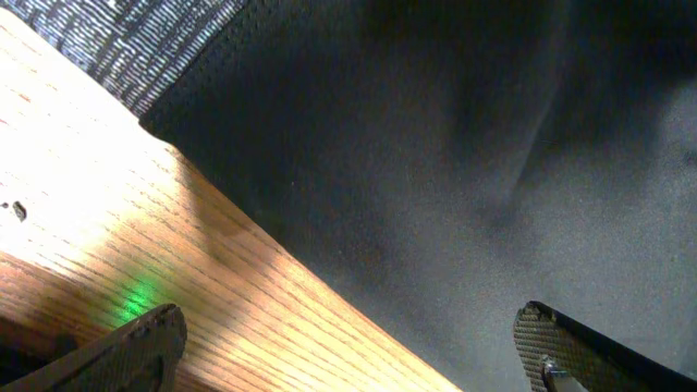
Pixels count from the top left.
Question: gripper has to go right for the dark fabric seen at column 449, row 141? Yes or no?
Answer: yes

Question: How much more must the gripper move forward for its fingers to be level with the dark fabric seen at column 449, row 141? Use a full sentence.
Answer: Along the gripper's pointing direction, the dark fabric seen at column 449, row 141 lies ahead of the fingertips by 0.039 metres.

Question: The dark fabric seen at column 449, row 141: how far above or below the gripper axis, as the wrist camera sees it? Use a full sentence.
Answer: Looking through the wrist camera, the vertical separation between the gripper's forward line and the dark fabric seen at column 449, row 141 is 0.039 metres up.

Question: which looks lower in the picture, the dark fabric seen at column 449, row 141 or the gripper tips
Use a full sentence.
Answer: The gripper tips are lower in the picture.

